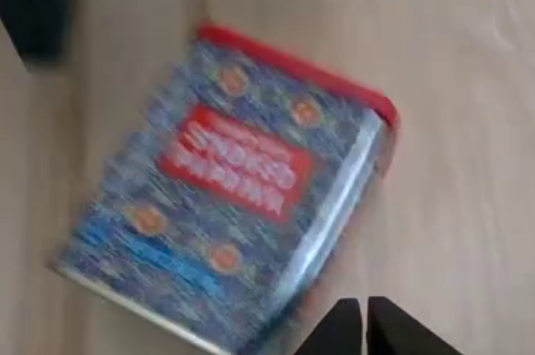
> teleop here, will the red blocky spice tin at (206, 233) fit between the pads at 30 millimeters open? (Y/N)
N
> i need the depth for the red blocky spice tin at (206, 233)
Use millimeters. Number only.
115
